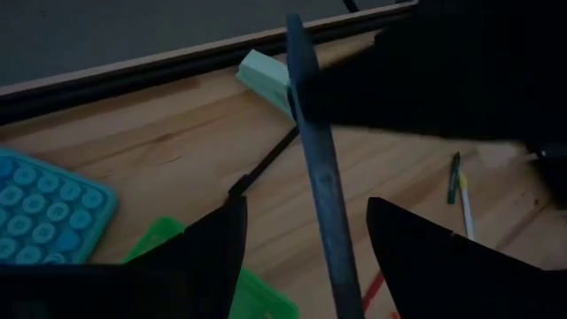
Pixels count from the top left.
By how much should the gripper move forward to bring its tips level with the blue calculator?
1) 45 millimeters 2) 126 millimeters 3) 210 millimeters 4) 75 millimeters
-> 2) 126 millimeters
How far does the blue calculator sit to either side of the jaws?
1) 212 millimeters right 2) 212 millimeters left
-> 2) 212 millimeters left
